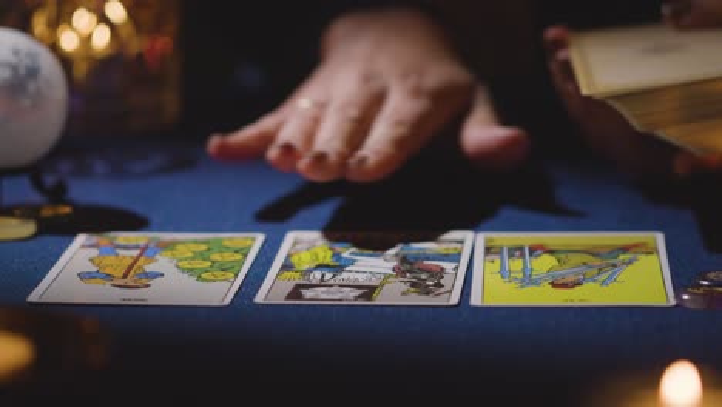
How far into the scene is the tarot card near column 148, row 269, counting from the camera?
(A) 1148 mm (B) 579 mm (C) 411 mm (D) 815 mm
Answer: (B)
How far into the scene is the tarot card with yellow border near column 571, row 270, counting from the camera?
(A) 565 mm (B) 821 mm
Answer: (A)
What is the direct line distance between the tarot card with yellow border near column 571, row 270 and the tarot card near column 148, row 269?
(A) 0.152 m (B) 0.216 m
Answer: (A)
